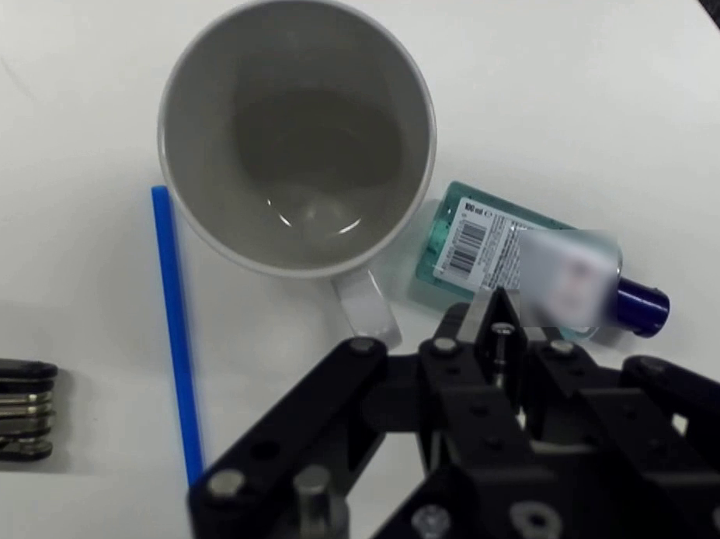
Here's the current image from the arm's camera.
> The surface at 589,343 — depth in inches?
10.5 inches
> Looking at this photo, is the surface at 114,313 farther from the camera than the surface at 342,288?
yes
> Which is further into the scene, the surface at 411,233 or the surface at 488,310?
the surface at 411,233
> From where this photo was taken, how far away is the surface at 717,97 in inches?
10.6 inches
